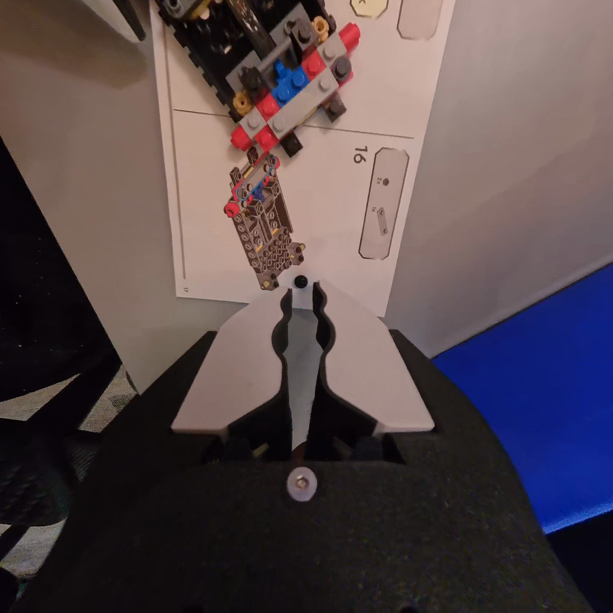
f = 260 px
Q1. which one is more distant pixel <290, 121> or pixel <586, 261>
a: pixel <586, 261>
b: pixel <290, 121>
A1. a

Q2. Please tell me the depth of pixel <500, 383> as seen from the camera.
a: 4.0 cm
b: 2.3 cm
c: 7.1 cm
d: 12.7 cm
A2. d

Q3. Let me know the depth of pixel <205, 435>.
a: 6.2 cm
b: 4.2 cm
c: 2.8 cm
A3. a

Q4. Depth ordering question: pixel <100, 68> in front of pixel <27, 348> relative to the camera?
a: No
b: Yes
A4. b

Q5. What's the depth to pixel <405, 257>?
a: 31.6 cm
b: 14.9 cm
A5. b

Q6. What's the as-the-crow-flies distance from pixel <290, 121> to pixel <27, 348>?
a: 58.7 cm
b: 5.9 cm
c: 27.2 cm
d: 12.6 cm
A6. c

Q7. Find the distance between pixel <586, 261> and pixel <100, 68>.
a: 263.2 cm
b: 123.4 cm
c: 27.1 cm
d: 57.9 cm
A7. c

